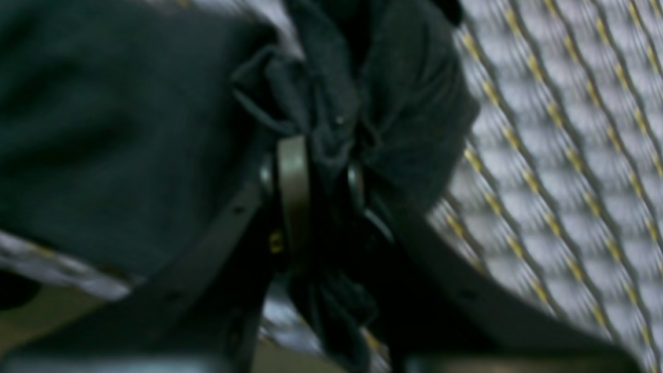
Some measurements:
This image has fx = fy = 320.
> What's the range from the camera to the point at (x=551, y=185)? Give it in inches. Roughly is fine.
8 in
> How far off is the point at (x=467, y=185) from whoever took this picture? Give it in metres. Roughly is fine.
0.19 m
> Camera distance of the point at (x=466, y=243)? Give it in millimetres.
194 mm
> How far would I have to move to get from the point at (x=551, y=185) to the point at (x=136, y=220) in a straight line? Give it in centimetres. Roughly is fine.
24 cm
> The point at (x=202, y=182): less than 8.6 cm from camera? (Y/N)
N
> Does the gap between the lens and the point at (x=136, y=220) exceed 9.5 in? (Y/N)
N
